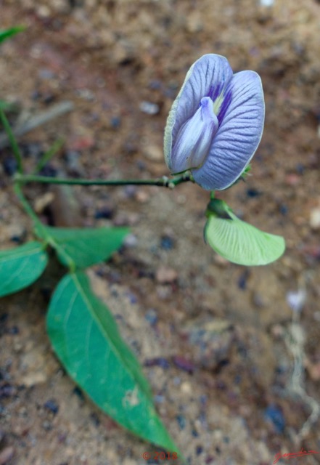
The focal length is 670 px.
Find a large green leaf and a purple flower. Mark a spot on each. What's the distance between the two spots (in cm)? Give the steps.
Large green leaf: at (102, 359), depth ≈ 19.3 cm
Purple flower: at (215, 123), depth ≈ 16.5 cm
Offset in the image plane ≈ 7.0 cm
Depth offset = 19.3 - 16.5 = 2.8 cm
Total distance = sqrt(offset in the image plane^2 + depth offset^2) = sqrt(7.0^2 + 2.8^2) = 7.5 cm
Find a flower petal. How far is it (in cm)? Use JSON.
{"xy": [234, 132], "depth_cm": 16.2}
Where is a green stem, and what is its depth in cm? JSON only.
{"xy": [103, 182], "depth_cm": 18.6}
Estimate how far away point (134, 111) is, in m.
0.28
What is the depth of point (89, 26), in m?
0.28
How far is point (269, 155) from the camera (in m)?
0.28
